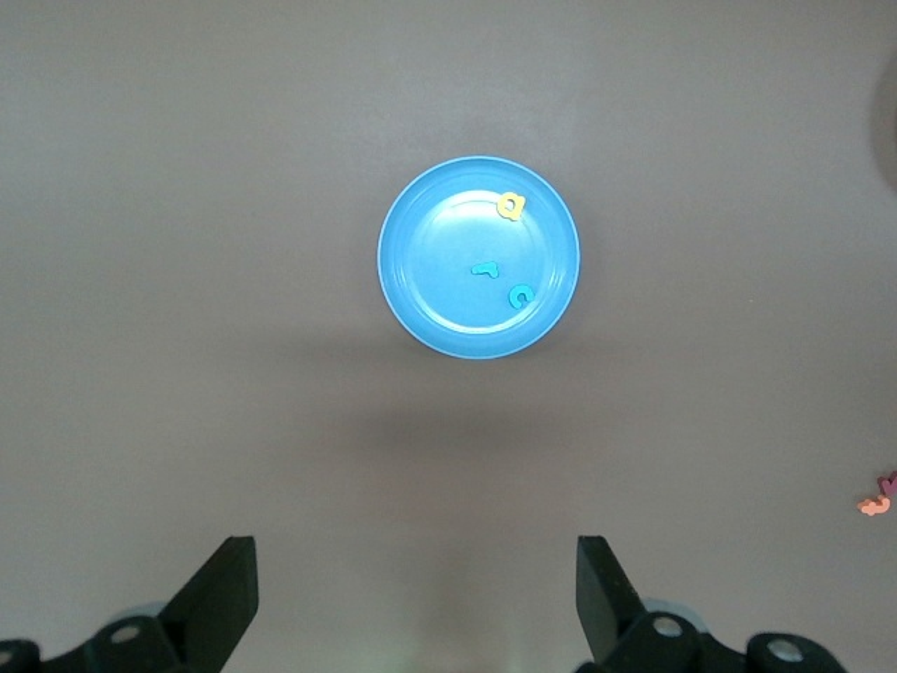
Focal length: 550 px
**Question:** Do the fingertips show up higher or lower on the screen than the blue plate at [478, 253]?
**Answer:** lower

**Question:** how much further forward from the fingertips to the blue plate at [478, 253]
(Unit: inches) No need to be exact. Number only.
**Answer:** 16

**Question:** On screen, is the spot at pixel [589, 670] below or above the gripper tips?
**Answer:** below

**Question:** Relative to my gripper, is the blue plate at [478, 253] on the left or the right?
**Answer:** right

